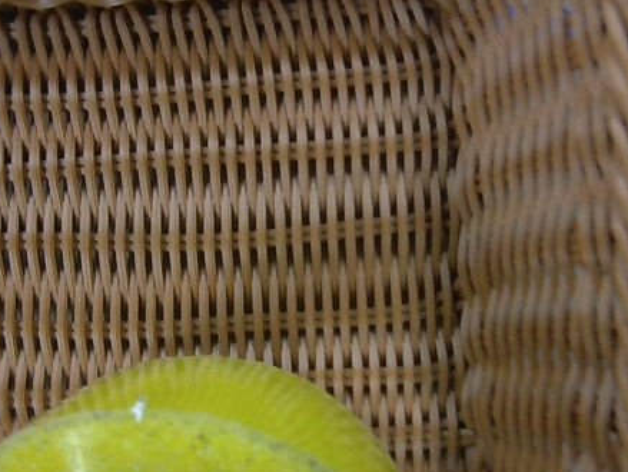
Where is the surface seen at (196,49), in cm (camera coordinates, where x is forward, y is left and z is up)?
(20.2, 3.5, 5.6)

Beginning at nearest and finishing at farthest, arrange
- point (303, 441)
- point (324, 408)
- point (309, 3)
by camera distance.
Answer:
point (303, 441), point (324, 408), point (309, 3)

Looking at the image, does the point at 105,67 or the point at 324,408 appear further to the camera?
the point at 105,67

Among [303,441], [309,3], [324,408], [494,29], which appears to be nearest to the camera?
[303,441]

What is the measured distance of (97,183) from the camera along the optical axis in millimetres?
203

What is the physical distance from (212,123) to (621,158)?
0.377 ft

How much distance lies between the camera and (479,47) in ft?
0.61

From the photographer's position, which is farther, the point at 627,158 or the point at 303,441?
the point at 627,158

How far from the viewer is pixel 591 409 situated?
0.15 meters

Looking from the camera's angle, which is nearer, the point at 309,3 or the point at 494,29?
the point at 494,29

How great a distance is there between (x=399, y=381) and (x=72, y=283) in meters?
0.10

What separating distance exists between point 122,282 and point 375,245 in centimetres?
7.7

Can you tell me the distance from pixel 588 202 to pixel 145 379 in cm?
10.5

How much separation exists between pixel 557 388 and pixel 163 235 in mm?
119

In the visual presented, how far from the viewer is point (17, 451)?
11.3 cm

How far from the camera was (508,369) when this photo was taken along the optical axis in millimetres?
178

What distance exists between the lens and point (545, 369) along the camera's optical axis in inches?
6.54

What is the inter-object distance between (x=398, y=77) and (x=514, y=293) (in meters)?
0.07

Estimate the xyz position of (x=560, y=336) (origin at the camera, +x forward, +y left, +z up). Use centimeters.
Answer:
(16.1, -6.1, -2.5)

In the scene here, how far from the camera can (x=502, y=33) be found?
17.8cm

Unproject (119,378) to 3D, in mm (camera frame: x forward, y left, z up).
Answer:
(132, 38, -28)

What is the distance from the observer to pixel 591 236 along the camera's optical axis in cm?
15.1

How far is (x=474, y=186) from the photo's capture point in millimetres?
189
